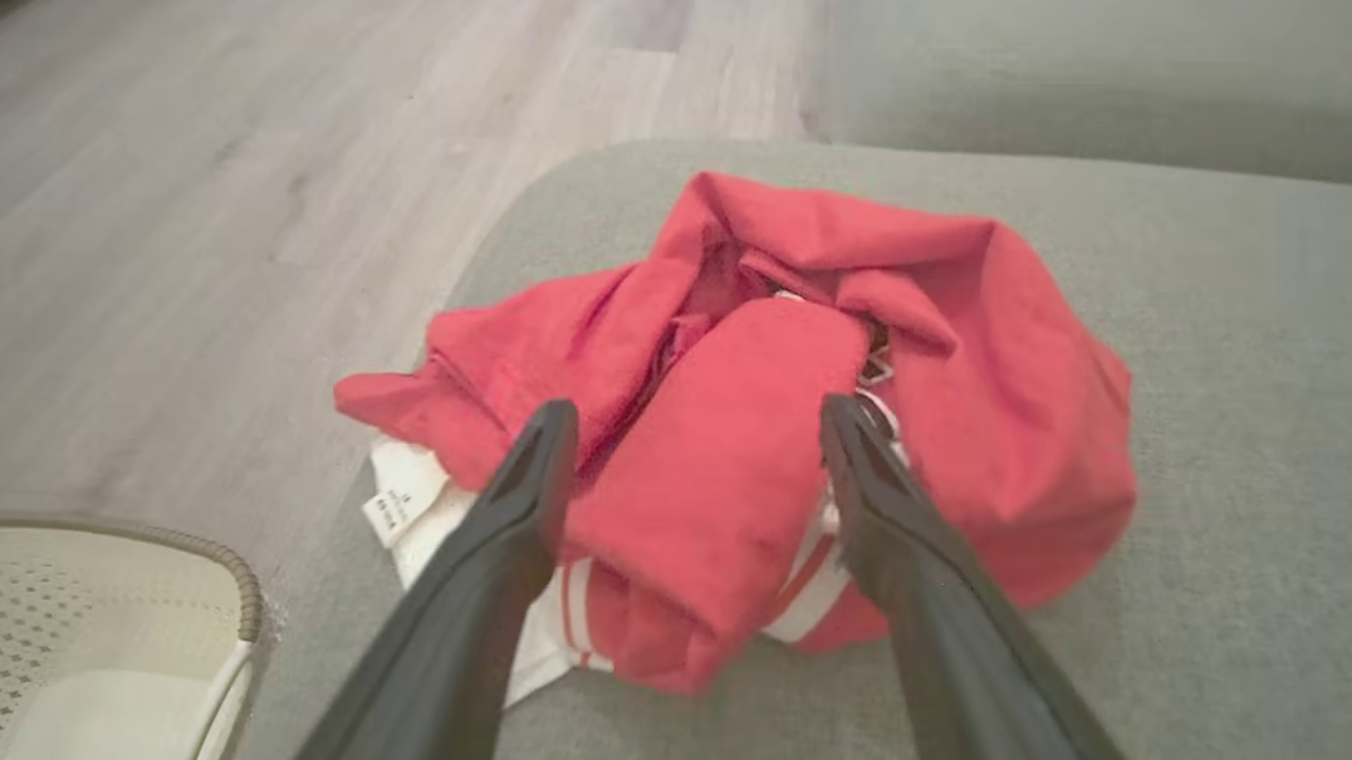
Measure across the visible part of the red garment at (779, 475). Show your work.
Actual size ≈ 12.8 cm
Opposite edges: (654, 244), (867, 638)
Size in the image = √((867 − 654)² + (638 − 244)²) = 448 px
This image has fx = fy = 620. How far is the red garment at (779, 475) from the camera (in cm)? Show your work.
Depth = focal length × actual size ÷ size in the image = 620 × 12.8 ÷ 448 = 17.7 cm
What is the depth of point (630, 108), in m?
1.01
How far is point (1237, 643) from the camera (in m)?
0.16
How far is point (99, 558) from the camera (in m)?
0.46
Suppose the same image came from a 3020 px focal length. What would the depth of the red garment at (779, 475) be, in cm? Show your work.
Depth = focal length × actual size ÷ size in the image = 3020 × 12.8 ÷ 448 = 86.3 cm
